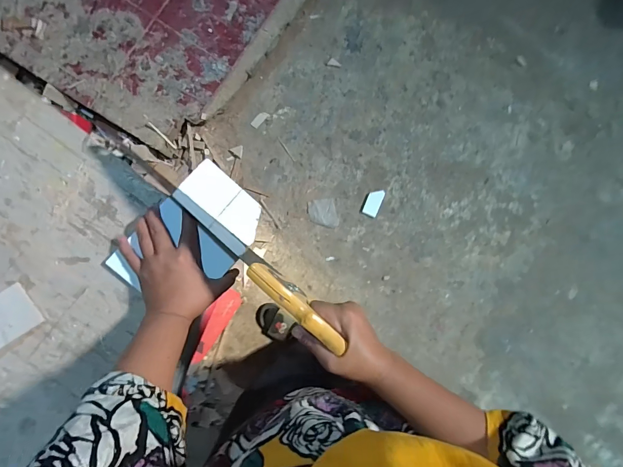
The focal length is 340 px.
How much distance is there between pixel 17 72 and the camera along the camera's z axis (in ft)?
3.60

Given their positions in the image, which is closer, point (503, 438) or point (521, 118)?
point (503, 438)

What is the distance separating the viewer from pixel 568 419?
46.09 inches

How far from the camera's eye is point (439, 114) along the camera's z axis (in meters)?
1.21

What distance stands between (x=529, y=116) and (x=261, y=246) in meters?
1.09

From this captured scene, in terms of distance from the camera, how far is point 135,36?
3.512 feet

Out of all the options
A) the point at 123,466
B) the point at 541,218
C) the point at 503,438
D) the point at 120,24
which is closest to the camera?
the point at 123,466

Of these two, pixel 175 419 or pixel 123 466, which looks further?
pixel 175 419

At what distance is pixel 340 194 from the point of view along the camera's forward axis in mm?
1197

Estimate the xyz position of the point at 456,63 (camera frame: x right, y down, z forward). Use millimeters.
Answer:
(532, -625, 1234)

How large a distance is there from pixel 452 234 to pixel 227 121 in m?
0.89

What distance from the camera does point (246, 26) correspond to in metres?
1.08

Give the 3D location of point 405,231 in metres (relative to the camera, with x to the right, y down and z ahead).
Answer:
(0.336, -0.008, 1.198)

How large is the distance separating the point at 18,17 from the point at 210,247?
119.1cm

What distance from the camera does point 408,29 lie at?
1.21 m

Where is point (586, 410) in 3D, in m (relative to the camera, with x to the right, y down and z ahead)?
(0.954, 0.615, 1.164)

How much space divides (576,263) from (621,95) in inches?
24.42

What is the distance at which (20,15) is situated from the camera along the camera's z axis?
104.7 centimetres

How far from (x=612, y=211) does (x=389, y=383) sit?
1330 millimetres

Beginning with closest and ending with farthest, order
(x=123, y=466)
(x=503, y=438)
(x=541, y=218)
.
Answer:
1. (x=123, y=466)
2. (x=503, y=438)
3. (x=541, y=218)

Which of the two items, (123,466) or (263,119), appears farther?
(263,119)

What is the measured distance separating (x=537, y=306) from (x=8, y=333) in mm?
1432

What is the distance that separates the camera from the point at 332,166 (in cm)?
119.9
